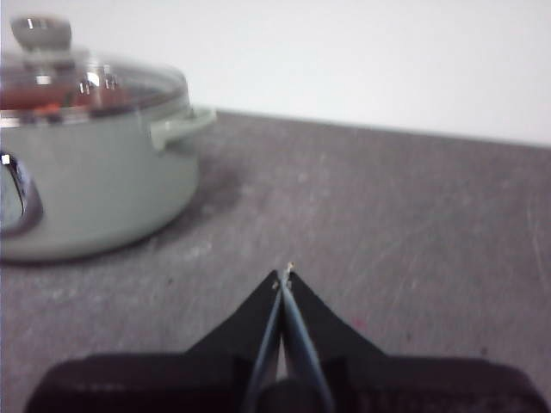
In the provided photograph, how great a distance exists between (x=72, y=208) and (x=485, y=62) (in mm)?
674

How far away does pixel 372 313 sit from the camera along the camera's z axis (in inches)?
12.29

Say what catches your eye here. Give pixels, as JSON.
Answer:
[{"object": "glass", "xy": [52, 94]}]

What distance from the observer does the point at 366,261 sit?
0.373 m

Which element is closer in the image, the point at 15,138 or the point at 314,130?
the point at 15,138

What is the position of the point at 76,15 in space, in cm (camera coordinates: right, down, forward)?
(-41.3, -38.0, 77.9)

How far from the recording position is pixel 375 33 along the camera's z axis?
2.258 ft

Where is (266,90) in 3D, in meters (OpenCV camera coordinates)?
(-0.032, -0.231, 0.783)

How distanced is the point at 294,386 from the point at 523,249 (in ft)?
1.311

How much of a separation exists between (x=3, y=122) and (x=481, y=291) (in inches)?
15.61

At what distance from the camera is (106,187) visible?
1.021 ft

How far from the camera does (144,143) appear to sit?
1.059ft

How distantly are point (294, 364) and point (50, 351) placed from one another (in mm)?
236

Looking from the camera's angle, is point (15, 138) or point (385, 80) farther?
point (385, 80)

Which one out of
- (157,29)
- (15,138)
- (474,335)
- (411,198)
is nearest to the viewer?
(15,138)

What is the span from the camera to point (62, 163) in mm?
286

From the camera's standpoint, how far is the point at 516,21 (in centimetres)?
62.4

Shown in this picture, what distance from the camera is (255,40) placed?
0.740 meters
